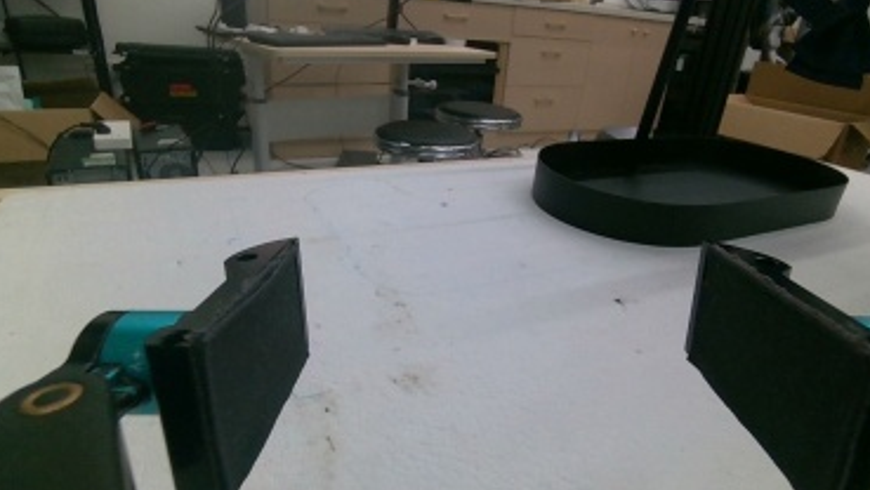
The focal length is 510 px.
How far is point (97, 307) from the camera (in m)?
0.24
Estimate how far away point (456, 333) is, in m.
0.24
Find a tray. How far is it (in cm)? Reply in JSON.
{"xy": [588, 189], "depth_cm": 35.8}
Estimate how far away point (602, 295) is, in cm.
29.3
